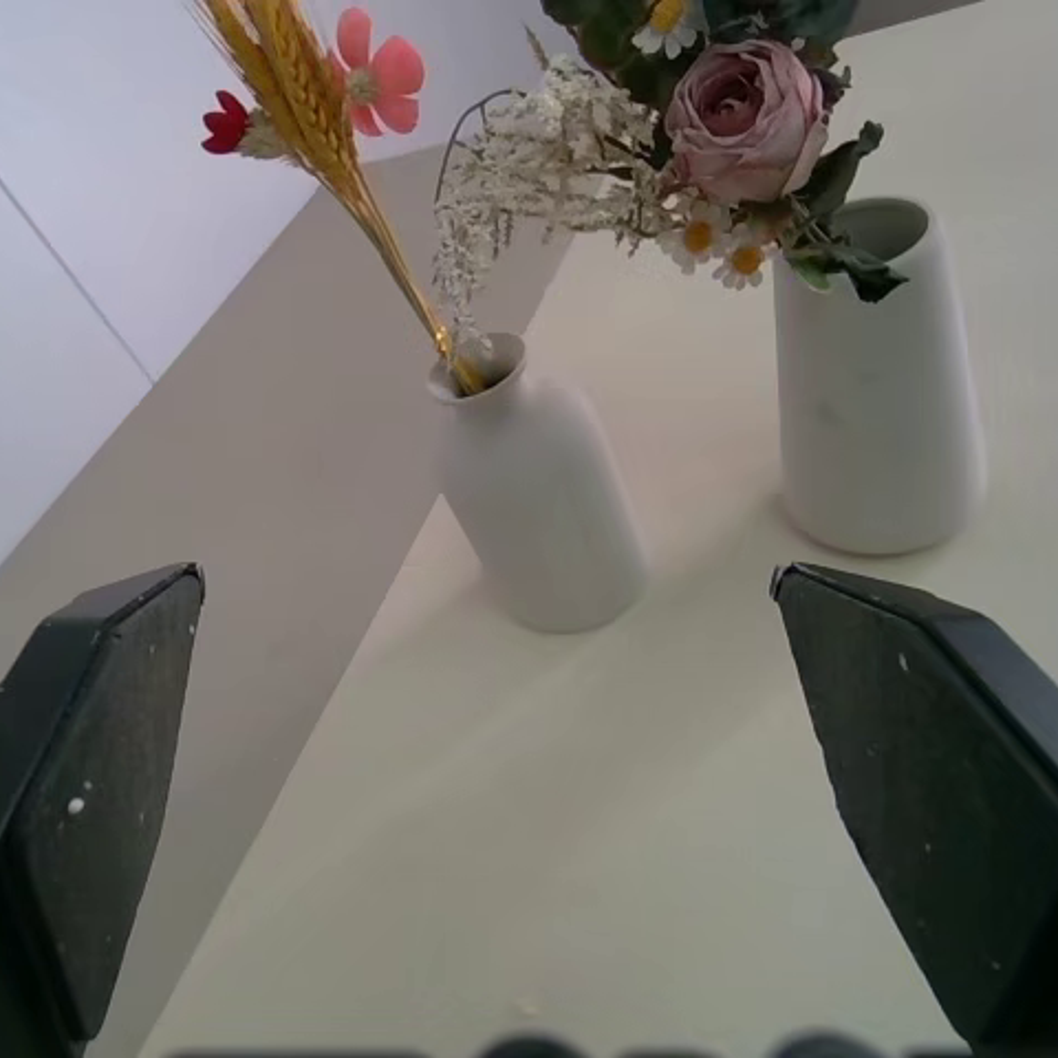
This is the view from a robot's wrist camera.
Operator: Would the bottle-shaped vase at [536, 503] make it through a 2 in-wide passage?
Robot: No
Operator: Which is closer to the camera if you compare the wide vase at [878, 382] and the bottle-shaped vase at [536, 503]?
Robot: The wide vase
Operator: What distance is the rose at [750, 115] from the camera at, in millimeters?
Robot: About 222 mm
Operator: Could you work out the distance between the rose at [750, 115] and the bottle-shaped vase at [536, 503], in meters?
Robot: About 0.184 m
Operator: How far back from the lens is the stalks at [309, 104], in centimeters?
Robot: About 31.3 cm
